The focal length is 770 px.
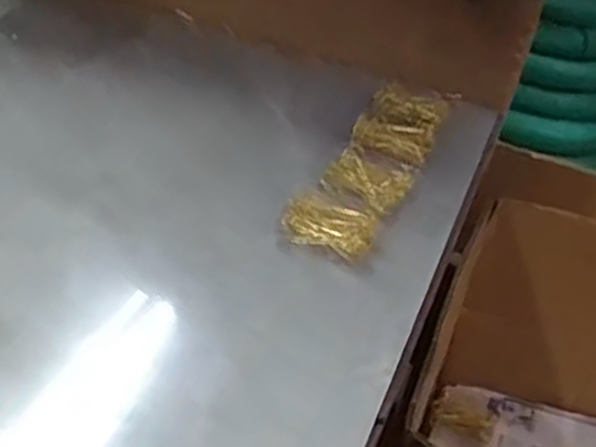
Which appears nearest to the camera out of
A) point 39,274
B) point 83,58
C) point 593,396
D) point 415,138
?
point 39,274

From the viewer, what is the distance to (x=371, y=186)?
0.628m

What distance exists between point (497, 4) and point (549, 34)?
86.3 cm

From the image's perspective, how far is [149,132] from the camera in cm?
67.5

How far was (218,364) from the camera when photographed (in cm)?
47.9

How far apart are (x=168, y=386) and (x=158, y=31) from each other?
48.6 cm

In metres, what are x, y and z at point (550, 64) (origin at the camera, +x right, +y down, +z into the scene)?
(0.549, -0.347, 1.661)

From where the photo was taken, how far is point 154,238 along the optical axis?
1.869ft

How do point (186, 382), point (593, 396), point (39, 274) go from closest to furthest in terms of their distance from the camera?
1. point (186, 382)
2. point (39, 274)
3. point (593, 396)

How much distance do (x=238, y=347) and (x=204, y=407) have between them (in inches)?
1.87

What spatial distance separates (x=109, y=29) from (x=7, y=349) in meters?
0.458

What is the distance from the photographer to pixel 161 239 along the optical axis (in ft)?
1.866

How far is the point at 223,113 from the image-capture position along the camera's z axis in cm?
72.4

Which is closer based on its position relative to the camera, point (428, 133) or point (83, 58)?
point (428, 133)

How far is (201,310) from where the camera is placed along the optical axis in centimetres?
50.7

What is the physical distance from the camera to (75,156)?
2.171ft

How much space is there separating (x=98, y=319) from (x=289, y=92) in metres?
0.350

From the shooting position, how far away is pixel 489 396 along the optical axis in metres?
0.942

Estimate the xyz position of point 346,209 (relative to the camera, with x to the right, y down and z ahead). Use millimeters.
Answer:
(37, -11, 592)

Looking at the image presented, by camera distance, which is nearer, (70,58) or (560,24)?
(70,58)

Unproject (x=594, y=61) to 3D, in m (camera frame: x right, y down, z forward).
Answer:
(0.657, -0.360, 1.686)

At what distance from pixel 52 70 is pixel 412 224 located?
0.401 m

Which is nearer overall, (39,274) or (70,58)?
(39,274)
